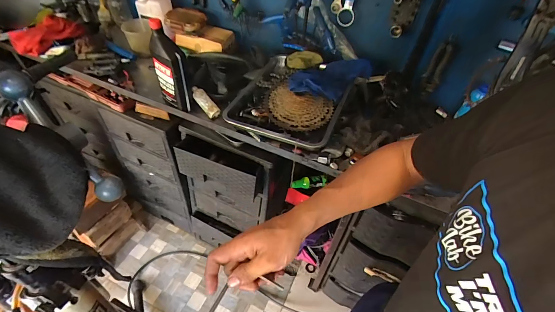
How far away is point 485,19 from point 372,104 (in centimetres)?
34.8

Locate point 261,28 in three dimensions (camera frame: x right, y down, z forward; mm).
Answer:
(-55, -446, 1009)

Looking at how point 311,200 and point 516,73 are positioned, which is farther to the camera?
point 516,73

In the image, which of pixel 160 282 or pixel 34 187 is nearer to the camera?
pixel 34 187

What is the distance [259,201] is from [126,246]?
2.785 ft

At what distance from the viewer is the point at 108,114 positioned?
1069 millimetres

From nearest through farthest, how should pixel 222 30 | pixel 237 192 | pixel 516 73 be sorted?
pixel 516 73
pixel 237 192
pixel 222 30

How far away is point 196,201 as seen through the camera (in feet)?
4.157

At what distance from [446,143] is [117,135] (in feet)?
3.817

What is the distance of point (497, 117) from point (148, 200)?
5.019ft

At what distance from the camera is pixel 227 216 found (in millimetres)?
1239

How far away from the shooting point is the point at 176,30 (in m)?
1.063

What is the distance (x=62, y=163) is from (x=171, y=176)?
1.020m

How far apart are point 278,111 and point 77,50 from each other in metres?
0.808

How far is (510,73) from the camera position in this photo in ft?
1.888

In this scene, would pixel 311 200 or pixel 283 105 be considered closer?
pixel 311 200

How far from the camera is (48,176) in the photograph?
20.4 cm

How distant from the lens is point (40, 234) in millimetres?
207

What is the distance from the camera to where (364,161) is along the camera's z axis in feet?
1.510

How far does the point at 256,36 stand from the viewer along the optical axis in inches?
41.82

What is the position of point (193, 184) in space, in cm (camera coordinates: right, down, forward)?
(-34.3, 11.7, 118.0)

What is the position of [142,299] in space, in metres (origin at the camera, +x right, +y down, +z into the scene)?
(-0.603, 0.645, 1.290)

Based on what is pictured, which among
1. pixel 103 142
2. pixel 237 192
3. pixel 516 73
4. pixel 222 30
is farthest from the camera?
pixel 103 142
